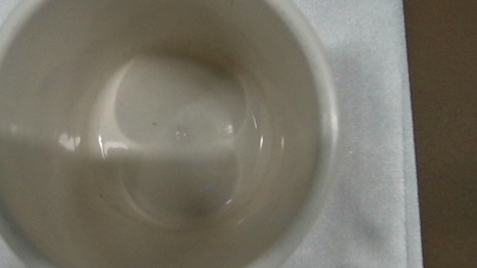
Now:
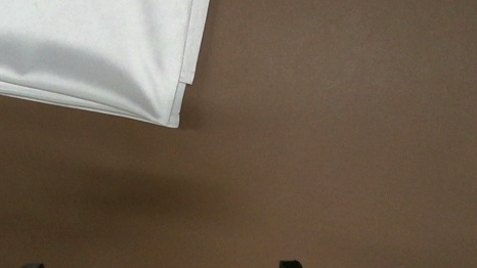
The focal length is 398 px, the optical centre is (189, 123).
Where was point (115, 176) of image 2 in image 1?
out of view
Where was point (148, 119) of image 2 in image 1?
out of view
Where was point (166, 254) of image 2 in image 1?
out of view
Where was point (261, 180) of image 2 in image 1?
out of view
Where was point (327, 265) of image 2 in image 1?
out of view
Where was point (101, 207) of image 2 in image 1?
out of view
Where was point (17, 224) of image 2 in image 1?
out of view
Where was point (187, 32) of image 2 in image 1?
out of view
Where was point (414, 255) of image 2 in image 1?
out of view
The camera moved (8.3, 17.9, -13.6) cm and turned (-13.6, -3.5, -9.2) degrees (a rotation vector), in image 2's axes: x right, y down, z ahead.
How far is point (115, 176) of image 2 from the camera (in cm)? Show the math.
In image 1: out of view, so can't triangulate
Depth ≈ 34.9 cm
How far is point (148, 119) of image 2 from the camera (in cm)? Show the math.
In image 1: out of view, so can't triangulate
Depth ≈ 32.3 cm
